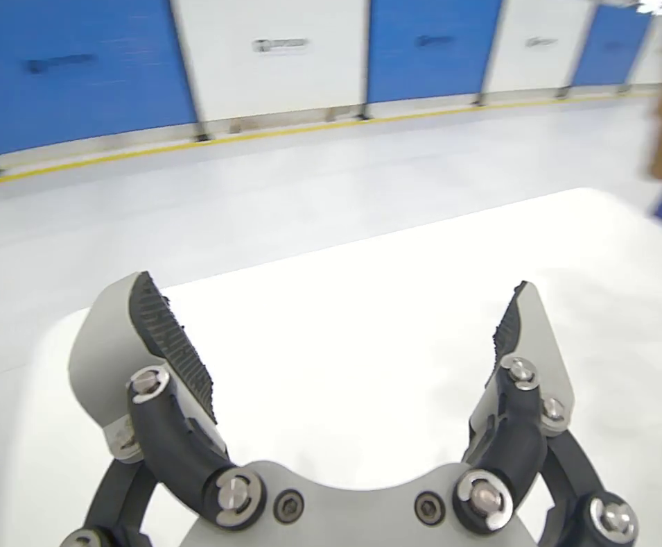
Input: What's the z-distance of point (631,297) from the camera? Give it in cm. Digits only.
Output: 42.9
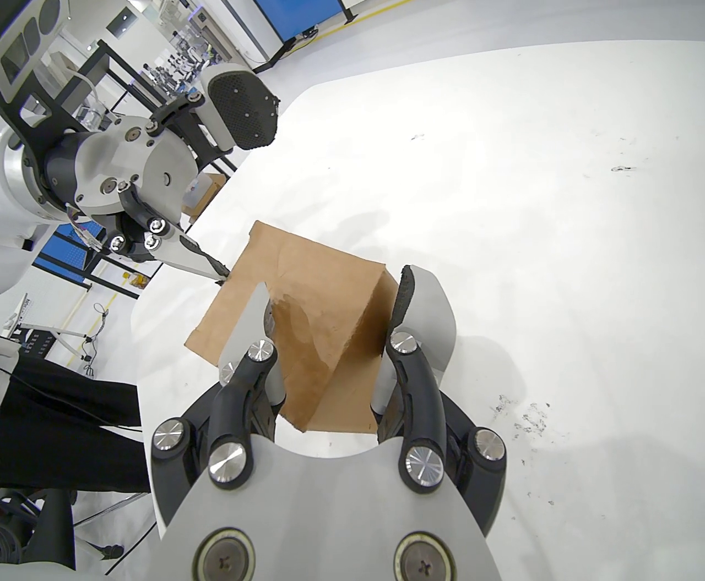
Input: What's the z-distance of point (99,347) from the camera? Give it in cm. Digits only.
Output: 248.7
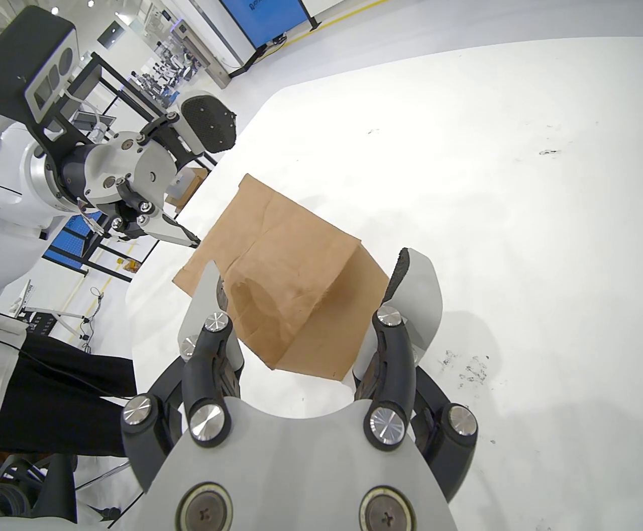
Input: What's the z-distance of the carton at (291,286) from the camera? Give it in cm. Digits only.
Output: 12.5
